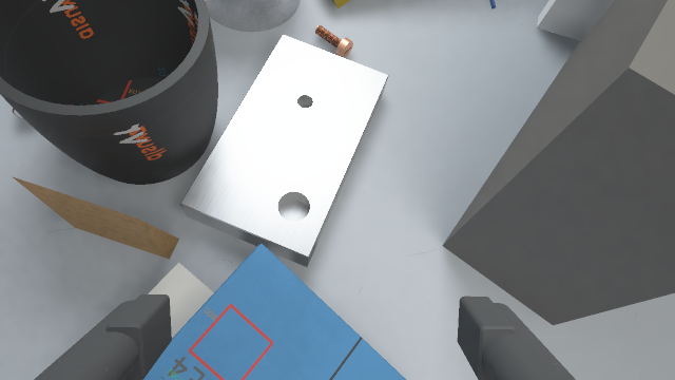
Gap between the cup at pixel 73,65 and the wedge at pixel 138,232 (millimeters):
17
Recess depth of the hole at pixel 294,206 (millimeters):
11
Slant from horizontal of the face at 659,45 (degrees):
0
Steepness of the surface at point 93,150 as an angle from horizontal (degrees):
87
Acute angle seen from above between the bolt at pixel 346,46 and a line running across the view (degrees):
38
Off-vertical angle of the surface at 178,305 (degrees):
90
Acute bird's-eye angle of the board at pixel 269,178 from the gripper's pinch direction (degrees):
69
